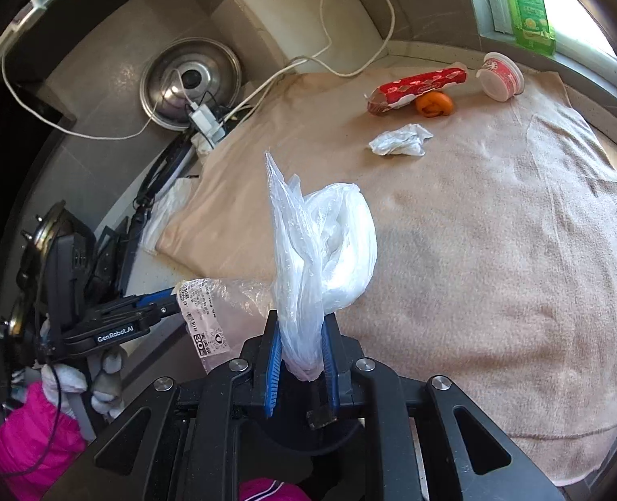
**Which object, the steel lid at 190,86 or the crumpled white tissue at 402,141, has more distance to the camera?**
The steel lid.

**For my depth test, please say which of the beige towel at 488,243 and the red wrapper at 417,86 is the farther object.**
The red wrapper.

**How much is the distance from the steel lid at 190,86 to the crumpled white tissue at 402,141?**
23.6 in.

**i need the depth for the orange peel at 434,104**
9.8 in.

**From this vantage point, how far off is pixel 294,329?**
4.0 in.

**From the camera, how far is pixel 110,170?**
21.8 in.

**Distance, the orange peel at 434,104 to the red wrapper at 417,86?**
1.3 in.

